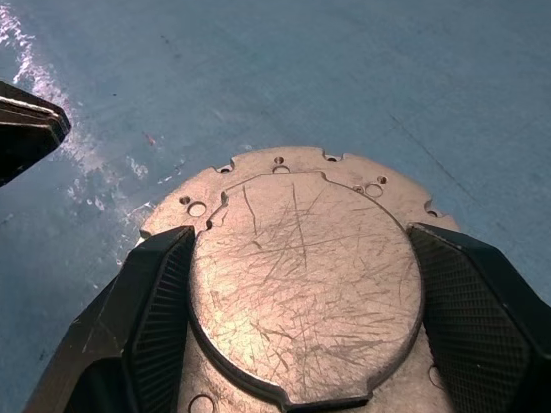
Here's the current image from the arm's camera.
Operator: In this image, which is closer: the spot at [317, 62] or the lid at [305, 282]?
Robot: The lid at [305, 282]
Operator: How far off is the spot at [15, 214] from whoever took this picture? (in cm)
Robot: 17.1cm
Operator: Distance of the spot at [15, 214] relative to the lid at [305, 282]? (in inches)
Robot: 5.8in
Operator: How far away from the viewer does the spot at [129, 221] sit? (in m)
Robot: 0.167m
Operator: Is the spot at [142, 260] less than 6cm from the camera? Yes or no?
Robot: No
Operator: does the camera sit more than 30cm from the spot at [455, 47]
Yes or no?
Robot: No
